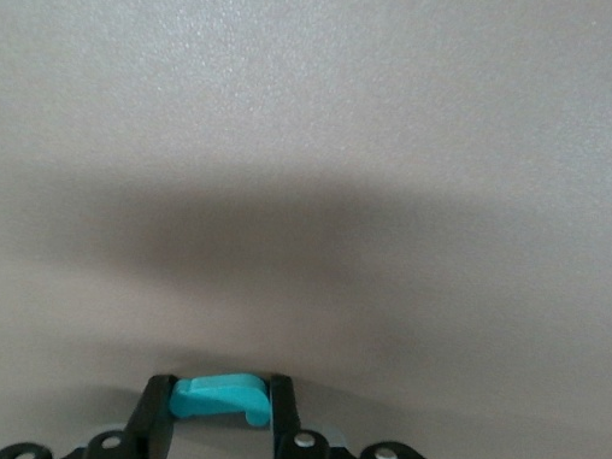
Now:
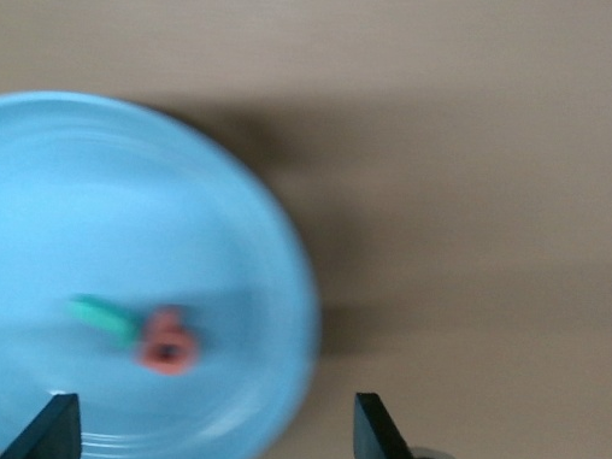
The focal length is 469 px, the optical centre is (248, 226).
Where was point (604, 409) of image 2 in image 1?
[13, 406]
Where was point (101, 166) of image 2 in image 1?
out of view
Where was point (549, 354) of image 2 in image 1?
out of view
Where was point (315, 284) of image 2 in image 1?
out of view
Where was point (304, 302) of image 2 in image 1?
out of view
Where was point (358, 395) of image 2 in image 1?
on the gripper
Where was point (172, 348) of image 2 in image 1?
out of view
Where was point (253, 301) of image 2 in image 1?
out of view
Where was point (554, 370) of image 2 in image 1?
out of view
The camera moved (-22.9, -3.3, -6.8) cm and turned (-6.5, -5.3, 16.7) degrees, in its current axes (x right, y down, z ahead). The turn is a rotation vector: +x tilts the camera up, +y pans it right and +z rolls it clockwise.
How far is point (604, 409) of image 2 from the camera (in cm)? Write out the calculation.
Match in image 1: (13, 406)
Lens distortion: small
Without the rotation = (13, 406) rotated by (6.5, 5.3, -16.7) degrees = (122, 391)
Shift in x = 122 − 604 = -482 px
Pixels from centre = 122 − 248 = -126 px
Depth = (focal length × move right − pixels from centre × move ahead) ÷ shift = (469 × (-22.9) − (-126) × (-6.8)) ÷ (-482) = (-10740.1 − 856.8) ÷ (-482) = -11596.9 ÷ (-482) = 24.1 cm
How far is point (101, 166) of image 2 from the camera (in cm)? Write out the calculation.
Match in image 1: out of view, so can't triangulate
Depth by eye ≈ 19.7 cm
